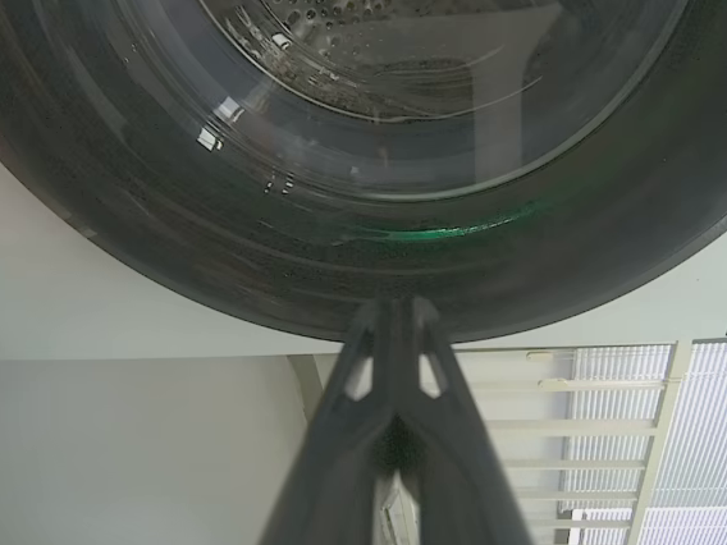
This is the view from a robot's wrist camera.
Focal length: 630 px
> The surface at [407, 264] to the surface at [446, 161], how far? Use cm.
7.2 centimetres
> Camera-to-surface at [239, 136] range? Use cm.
40.9 centimetres
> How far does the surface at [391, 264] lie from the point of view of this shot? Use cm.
41.1 centimetres
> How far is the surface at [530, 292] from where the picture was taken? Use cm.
39.4 centimetres
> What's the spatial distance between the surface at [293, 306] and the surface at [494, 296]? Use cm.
13.0 centimetres
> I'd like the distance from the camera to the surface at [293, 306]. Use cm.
40.7 centimetres
